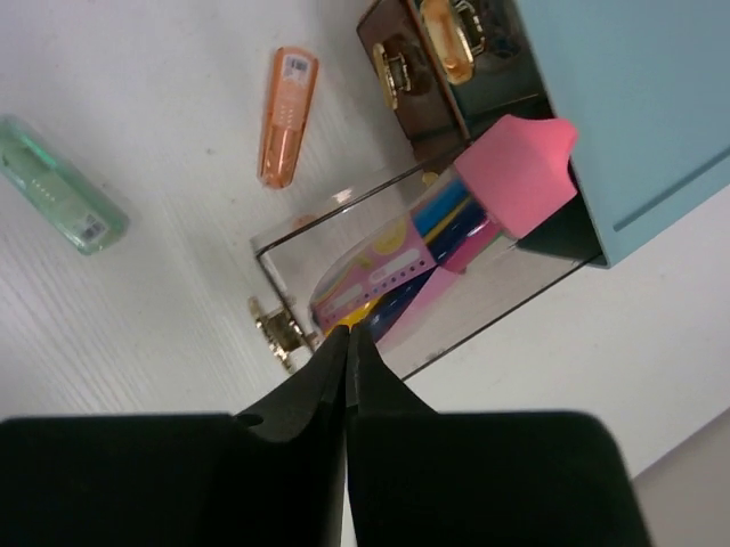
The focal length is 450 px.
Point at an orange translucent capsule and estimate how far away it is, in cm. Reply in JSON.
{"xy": [294, 68], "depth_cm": 27.3}
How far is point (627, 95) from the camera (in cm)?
19.3
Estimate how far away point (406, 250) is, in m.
0.186
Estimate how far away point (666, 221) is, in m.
0.209
